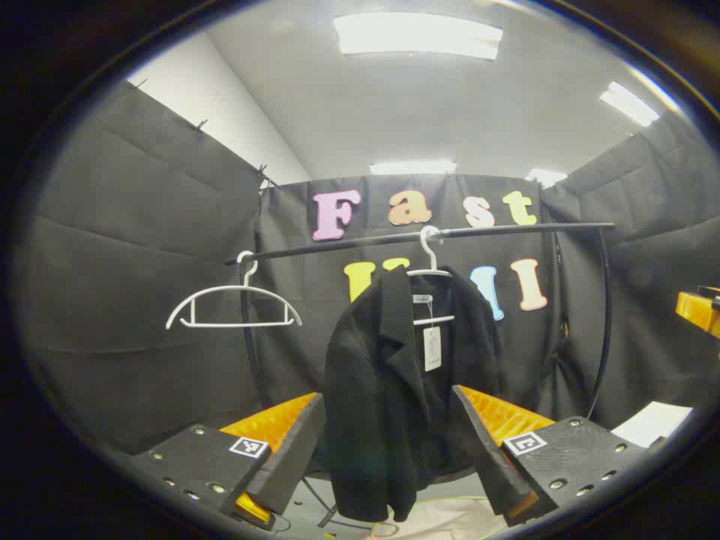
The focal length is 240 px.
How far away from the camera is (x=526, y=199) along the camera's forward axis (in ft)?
3.635

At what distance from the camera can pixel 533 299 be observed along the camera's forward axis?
0.903 metres

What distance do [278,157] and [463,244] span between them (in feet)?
6.863

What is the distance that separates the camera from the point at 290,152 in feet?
7.911

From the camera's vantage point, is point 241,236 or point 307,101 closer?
point 241,236

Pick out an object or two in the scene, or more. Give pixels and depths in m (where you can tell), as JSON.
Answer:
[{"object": "empty white hanger", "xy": [234, 304]}, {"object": "dark rail", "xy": [504, 229], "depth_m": 0.437}, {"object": "white sheet", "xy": [654, 424]}, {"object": "black jacket", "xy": [384, 390], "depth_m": 0.322}]

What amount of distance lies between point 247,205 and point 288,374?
111.5 centimetres

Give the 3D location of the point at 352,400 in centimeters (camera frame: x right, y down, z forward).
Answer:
(-1.4, 20.5, 28.7)

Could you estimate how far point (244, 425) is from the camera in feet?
0.306

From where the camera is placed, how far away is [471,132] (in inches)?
74.03

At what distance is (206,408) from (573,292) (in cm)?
182.4

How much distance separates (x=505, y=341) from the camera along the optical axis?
0.885 m

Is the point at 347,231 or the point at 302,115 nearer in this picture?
the point at 347,231

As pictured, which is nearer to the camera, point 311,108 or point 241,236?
point 241,236

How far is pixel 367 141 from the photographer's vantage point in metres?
2.354

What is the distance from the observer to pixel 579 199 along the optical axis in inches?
37.45

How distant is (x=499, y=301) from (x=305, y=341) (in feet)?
3.112

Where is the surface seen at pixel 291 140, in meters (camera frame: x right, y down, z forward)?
(-0.846, -1.718, 2.369)
